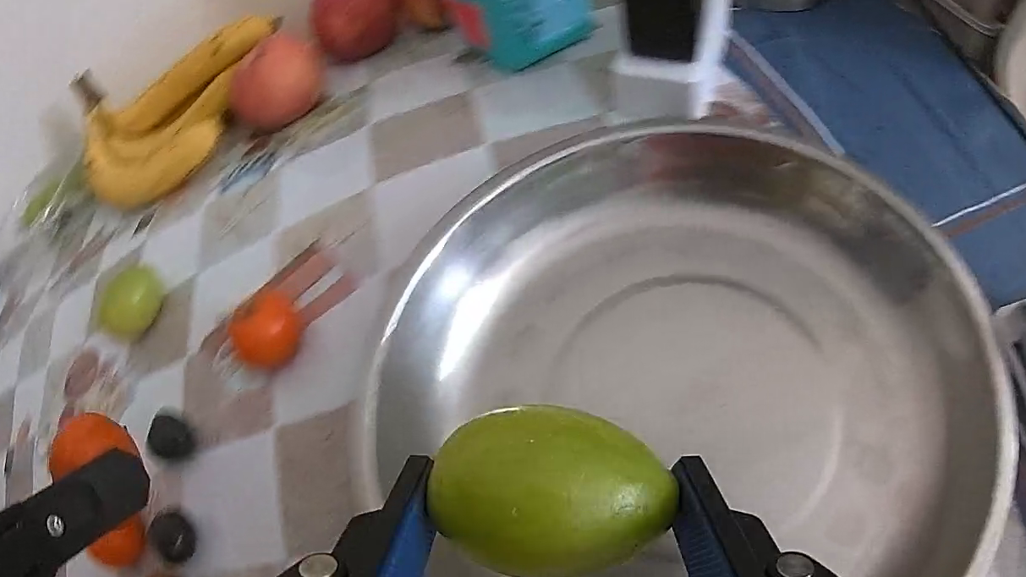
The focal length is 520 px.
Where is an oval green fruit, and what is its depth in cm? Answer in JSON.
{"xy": [545, 491], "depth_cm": 9.6}
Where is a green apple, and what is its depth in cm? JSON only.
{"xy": [131, 297], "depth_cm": 23.7}
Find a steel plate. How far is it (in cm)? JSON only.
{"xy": [728, 293], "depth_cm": 20.3}
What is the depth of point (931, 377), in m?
0.158
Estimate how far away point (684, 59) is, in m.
0.231
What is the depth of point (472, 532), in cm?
9.8
